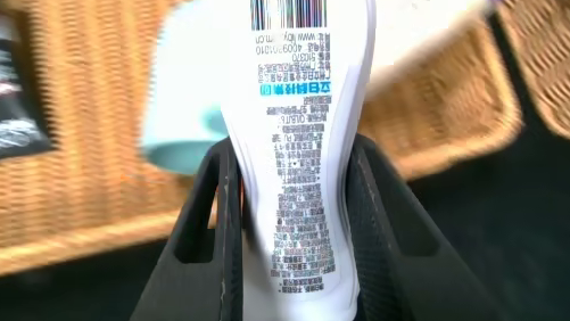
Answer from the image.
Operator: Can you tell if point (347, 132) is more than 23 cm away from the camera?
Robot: No
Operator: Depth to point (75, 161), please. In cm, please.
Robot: 25.6 cm
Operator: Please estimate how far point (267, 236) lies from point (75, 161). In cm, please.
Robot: 20.9 cm
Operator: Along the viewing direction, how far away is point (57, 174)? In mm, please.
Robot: 252 mm
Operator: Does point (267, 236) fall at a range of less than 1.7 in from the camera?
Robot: No
